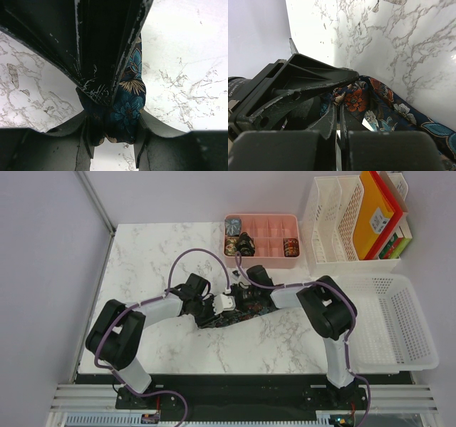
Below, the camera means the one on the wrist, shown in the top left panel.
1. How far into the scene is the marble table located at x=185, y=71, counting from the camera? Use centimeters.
14.3 centimeters
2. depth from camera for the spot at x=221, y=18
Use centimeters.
12.9 centimeters
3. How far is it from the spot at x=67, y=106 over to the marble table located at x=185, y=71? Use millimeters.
131 millimeters
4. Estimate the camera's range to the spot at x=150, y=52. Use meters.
0.138 meters
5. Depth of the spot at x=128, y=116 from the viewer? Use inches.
3.7 inches
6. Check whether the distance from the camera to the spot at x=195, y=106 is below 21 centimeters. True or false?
true
